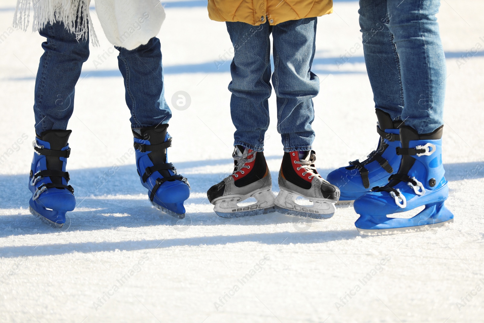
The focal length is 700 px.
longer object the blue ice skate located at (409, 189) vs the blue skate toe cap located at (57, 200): blue ice skate
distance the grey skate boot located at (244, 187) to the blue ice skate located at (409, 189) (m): 0.5
